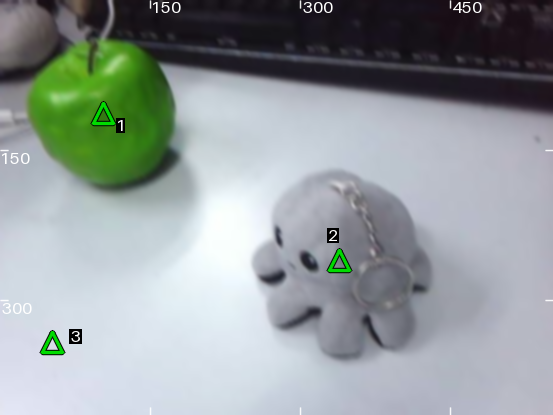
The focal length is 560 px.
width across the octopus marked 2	0.064 m.
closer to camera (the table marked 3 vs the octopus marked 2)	The octopus.
